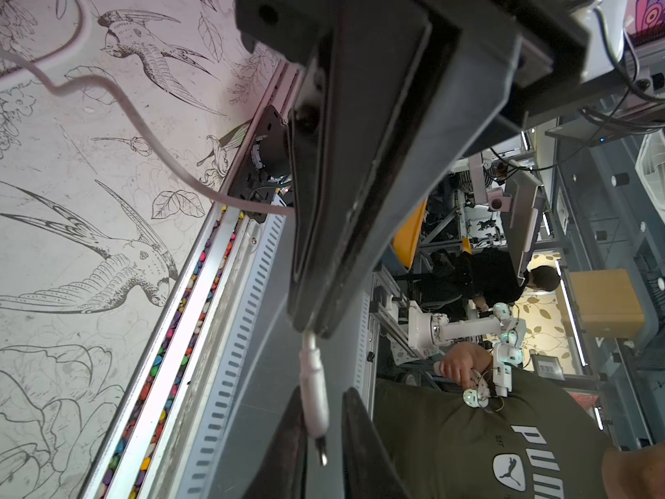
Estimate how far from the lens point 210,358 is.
The depth at point 210,358 is 33.3 cm.
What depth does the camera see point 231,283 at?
Point 231,283 has a depth from the camera of 37.1 cm.
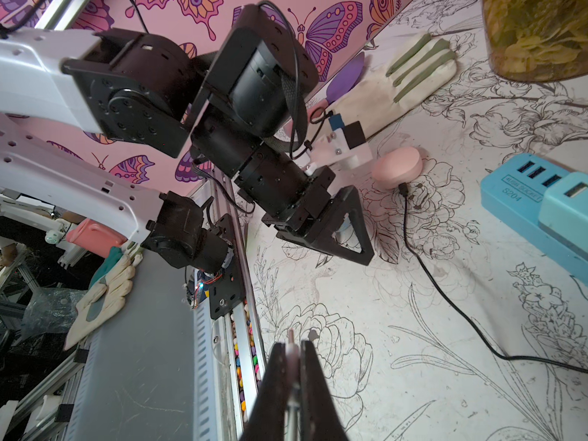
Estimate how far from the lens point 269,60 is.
The depth at point 269,60 is 16.8 cm.
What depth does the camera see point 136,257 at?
Point 136,257 has a depth from the camera of 67.7 cm.
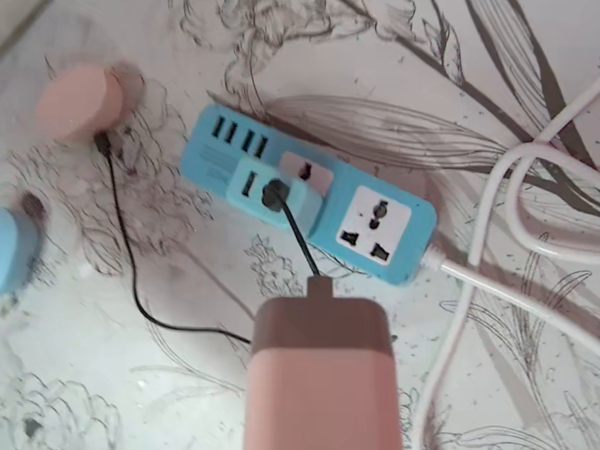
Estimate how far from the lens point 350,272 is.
The depth at point 350,272 is 30.3 cm.
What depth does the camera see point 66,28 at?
Point 66,28 has a depth from the camera of 38.1 cm.
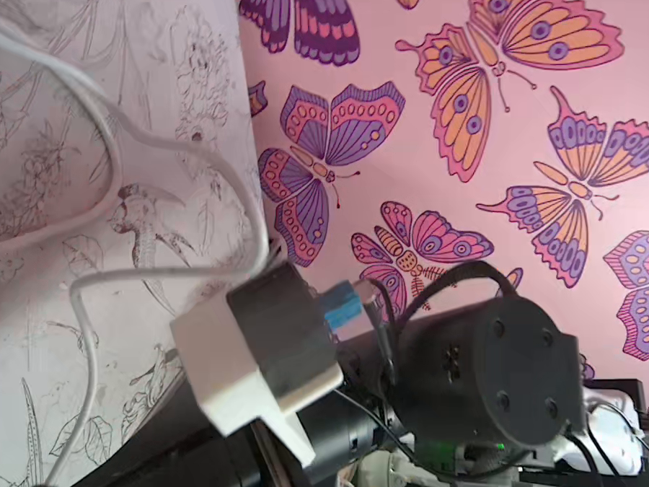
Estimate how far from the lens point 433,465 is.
The depth at point 433,465 is 26.4 cm.
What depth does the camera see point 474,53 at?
Point 474,53 has a depth from the camera of 61.5 cm.
